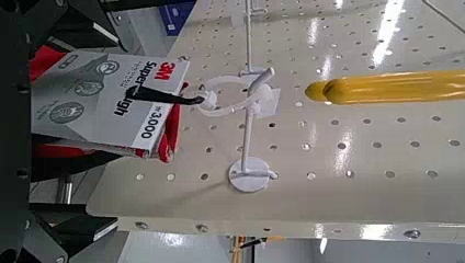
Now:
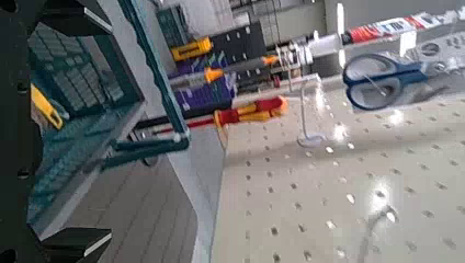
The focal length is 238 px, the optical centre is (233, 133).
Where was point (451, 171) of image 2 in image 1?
[342, 28]
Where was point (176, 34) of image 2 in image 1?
out of view
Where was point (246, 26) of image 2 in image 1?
out of view
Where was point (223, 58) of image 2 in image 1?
out of view
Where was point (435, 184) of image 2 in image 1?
[327, 34]
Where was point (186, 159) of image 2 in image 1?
hidden
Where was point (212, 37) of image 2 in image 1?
out of view
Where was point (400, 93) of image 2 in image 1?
out of view
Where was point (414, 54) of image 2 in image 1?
out of view
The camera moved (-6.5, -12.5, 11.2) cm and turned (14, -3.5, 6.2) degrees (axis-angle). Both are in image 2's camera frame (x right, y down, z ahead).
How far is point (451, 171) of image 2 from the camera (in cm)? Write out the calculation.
Match in image 1: (342, 28)
Lens distortion: small
Corrected for the turn = (342, 28) rotated by (-14, 3.5, -6.2) degrees = (342, 79)
Parallax in x = 342 - 451 = -109 px
Pixels from centre = 342 - 233 = 109 px
Depth = (focal length · move right - pixels from centre · move ahead) / parallax = (238 · (-6.5) - 109 · 11.2) / (-109) = (-1547 - 1220.8) / (-109) = -2767.8 / (-109) = 25.4 cm
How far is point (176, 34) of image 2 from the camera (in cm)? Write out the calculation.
Match in image 1: out of view, so can't triangulate
Depth by eye ≈ 278.4 cm
